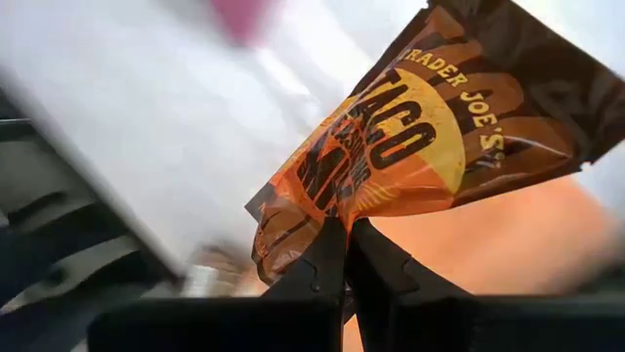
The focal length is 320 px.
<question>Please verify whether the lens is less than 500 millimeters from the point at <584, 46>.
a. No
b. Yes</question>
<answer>b. Yes</answer>
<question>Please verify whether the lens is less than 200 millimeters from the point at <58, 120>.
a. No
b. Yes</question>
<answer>a. No</answer>
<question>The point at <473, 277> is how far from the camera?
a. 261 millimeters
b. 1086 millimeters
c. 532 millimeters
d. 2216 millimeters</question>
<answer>a. 261 millimeters</answer>
